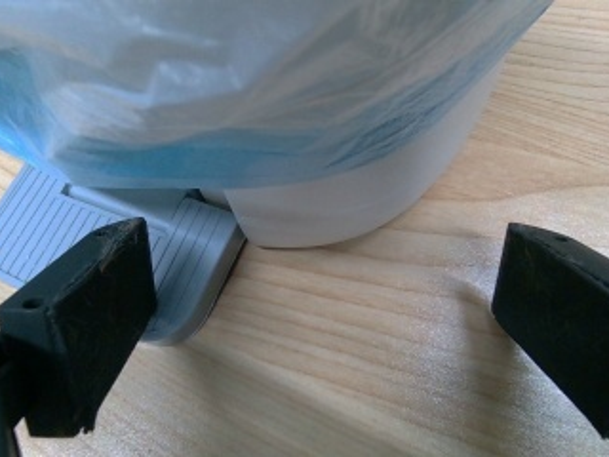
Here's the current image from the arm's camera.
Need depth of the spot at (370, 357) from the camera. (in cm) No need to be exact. The spot at (370, 357) sits about 10 cm away.
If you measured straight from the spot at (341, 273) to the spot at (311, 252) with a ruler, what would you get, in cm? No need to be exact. I get 1 cm.
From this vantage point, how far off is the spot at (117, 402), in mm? 98 mm.
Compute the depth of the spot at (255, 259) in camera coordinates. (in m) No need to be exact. Around 0.12 m.
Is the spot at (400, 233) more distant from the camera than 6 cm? Yes
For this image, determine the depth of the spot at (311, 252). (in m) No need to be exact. Looks like 0.12 m.
